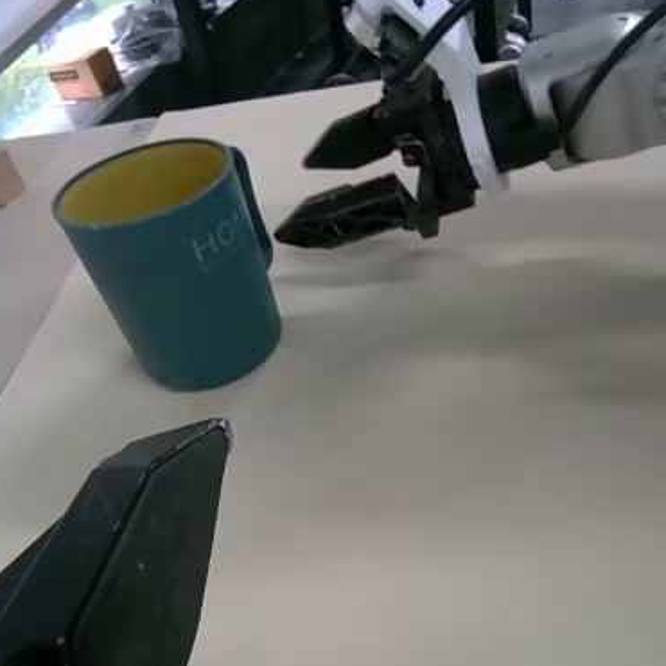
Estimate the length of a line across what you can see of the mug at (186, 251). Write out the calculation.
True size ≈ 11.6 cm
Edge pixels: (129, 152), (254, 368)
Apparent size = √((254 − 129)² + (368 − 152)²) = 250 px
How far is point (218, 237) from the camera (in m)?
0.290
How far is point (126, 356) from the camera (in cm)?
36.3
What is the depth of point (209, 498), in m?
0.095
